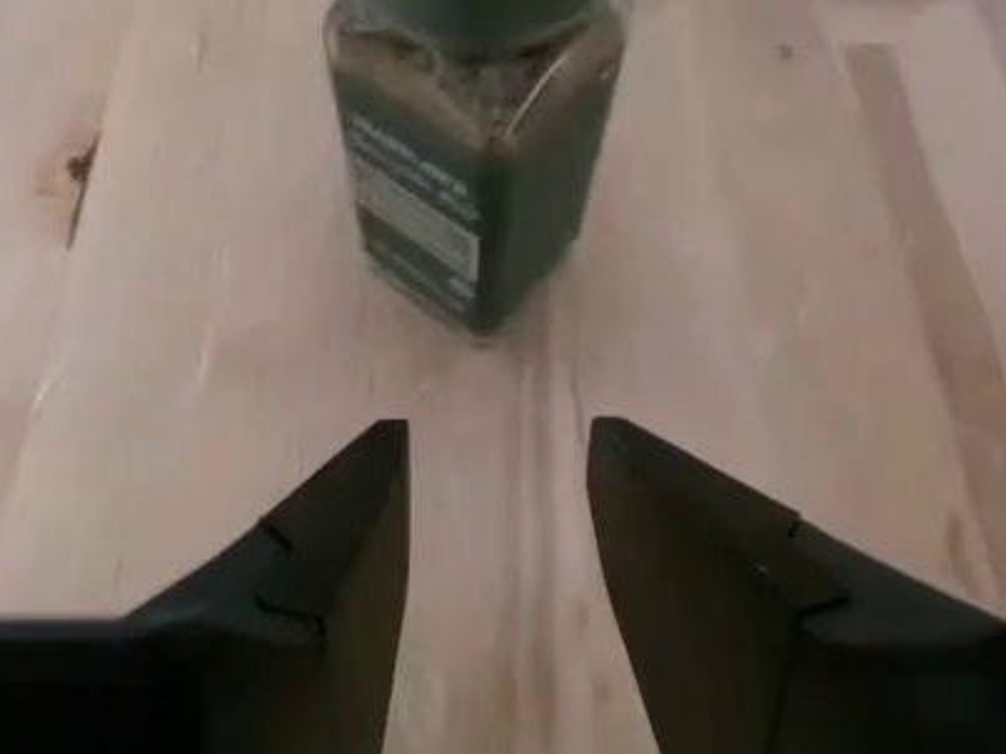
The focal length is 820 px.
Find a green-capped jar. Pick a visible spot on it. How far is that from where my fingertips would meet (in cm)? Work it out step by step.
Where the fingertips would meet: at (501, 467), depth ≈ 10.9 cm
Green-capped jar: at (480, 91), depth ≈ 12.8 cm
Ahead = object depth − fingertip depth = 12.8 − 10.9 = 1.9 cm
Right of the fingertips ≈ -0.2 cm
Down from the fingertips ≈ -5.6 cm
Total distance = √(ahead² + right² + down²) = √(1.9² + (-0.2)² + (-5.6)²) = 5.9 cm
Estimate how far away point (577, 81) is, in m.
0.13
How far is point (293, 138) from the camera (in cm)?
23.2
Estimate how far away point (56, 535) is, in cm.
18.2
